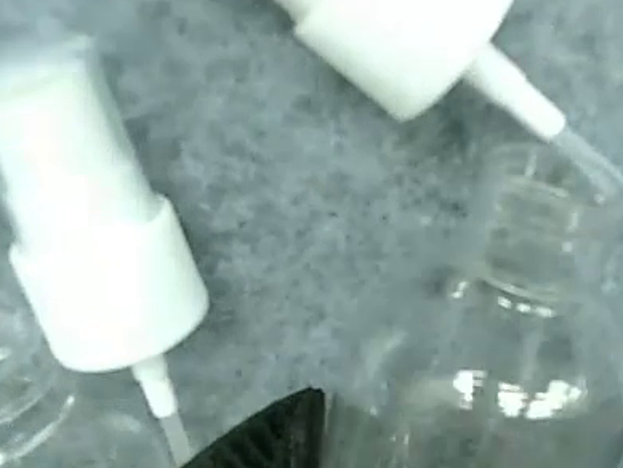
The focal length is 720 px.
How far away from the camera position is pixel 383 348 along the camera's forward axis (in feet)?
0.401

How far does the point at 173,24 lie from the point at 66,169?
25mm

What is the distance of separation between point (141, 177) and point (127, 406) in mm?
52

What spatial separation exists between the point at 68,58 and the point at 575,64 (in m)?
0.066

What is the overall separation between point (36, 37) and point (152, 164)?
0.072ft

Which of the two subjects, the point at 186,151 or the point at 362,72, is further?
the point at 186,151

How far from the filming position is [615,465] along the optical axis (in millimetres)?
131

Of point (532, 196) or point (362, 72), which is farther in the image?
point (532, 196)

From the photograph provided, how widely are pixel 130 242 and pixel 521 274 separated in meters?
0.060

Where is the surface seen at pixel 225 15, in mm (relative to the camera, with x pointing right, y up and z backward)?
(-11, 29, -100)

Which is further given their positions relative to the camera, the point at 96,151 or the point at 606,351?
the point at 606,351

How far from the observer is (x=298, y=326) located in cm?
12.2

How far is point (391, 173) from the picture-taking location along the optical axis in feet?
0.355

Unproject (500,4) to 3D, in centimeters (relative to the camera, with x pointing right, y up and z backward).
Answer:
(2.1, 2.5, -7.9)

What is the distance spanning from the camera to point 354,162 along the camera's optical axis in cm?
10.8

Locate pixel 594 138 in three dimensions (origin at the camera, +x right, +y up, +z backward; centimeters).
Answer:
(4.2, 1.4, -10.3)

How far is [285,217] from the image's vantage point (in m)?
0.113

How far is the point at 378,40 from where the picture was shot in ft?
0.265

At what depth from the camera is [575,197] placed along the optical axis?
0.108m

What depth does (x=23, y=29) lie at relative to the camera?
0.103 meters
